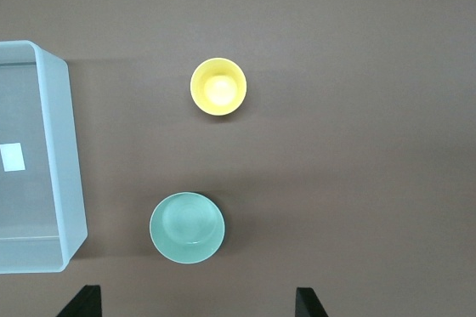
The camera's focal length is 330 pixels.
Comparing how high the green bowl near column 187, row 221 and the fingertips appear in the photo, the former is higher.
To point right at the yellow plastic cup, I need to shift 0.3 cm to the right and 16.5 cm up.
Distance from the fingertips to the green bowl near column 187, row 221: 41.4 cm.
